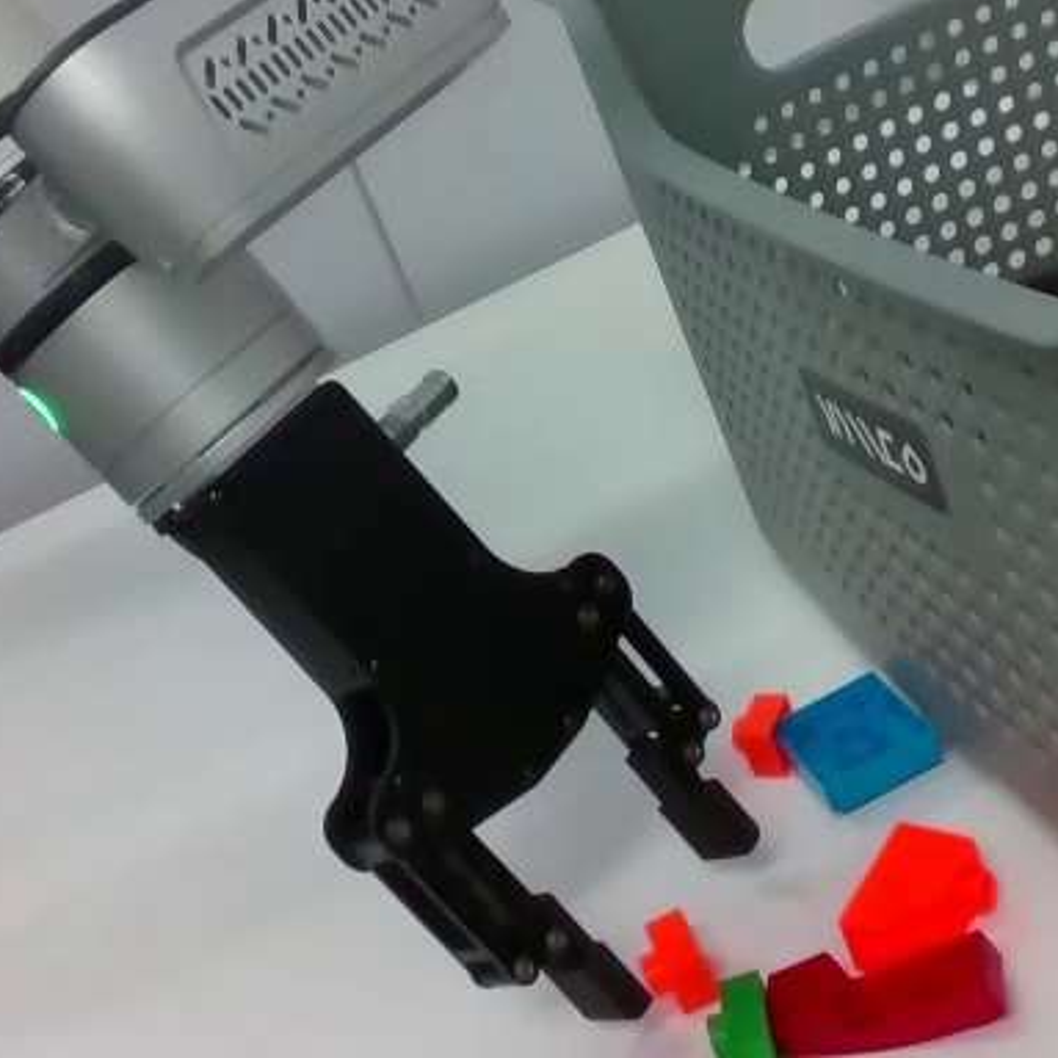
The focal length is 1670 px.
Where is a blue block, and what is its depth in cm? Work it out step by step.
Position in the image: (857, 741)
Edge pixels: (802, 773), (916, 711)
Span in pixels = √((916 - 802)² + (773 - 711)²) = 130 px
Physical span ≈ 3.1 cm
Distance from the camera = focal length · physical span / span in pixels = 1670 · 3.1 / 130 = 39.8 cm
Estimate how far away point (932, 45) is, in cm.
50.9
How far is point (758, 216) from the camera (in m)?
0.329
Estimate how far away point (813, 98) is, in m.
0.500
